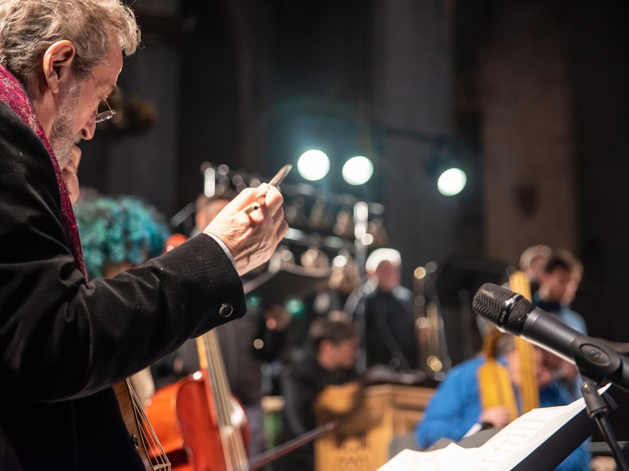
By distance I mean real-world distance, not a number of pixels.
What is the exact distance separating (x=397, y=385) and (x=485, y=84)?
702cm

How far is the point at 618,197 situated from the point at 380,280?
3748mm

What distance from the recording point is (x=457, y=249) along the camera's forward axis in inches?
517

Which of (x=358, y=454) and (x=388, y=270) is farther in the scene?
(x=388, y=270)

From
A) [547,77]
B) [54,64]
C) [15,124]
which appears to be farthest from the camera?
[547,77]

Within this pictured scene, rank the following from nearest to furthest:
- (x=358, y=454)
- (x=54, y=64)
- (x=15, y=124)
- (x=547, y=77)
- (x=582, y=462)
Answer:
(x=15, y=124) → (x=54, y=64) → (x=582, y=462) → (x=358, y=454) → (x=547, y=77)

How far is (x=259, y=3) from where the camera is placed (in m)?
12.8

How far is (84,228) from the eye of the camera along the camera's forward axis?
240cm

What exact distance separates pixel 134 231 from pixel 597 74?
7845 mm

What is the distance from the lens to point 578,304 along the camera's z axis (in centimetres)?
819

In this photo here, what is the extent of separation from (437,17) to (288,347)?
640 centimetres

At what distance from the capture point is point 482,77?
33.5ft

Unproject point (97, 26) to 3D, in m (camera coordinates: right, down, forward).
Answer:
(-0.38, -0.36, 1.16)

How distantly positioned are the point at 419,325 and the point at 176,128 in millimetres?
4033

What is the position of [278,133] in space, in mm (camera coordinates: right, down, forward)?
(-664, -1863, 12381)

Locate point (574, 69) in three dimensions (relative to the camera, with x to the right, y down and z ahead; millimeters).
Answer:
(3340, -2143, 8768)

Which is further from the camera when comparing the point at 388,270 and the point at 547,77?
the point at 547,77

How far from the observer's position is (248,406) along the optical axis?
4532 millimetres

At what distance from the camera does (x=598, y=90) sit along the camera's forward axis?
8.64 meters

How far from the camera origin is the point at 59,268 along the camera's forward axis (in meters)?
0.87

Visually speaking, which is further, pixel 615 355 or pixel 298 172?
pixel 298 172

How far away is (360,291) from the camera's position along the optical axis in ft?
22.8

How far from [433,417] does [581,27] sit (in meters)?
7.07
